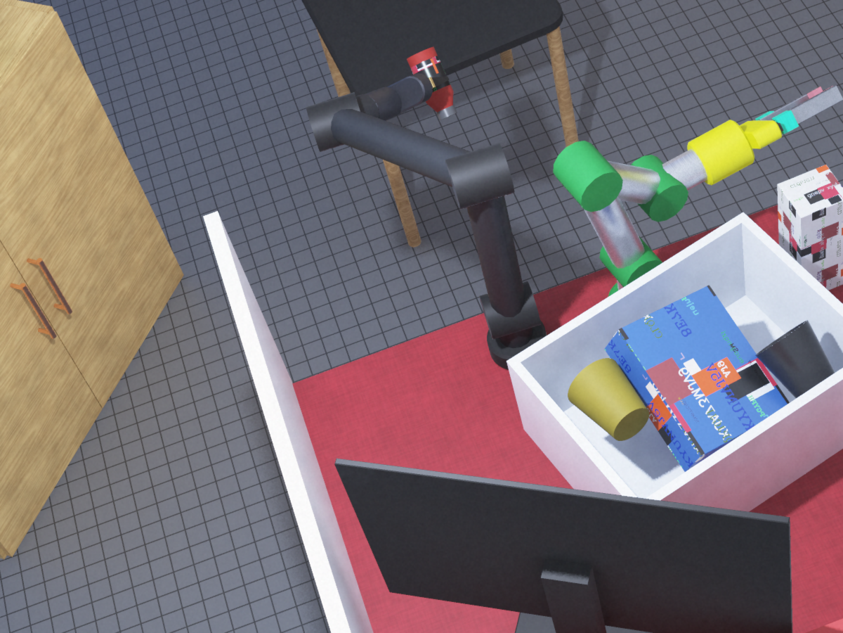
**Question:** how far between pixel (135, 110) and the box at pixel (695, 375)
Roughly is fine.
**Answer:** I get 2.1 meters.

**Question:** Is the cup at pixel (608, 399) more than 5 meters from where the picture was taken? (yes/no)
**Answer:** No.

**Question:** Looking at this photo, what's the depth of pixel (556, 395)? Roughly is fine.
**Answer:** 2.3 meters from the camera.

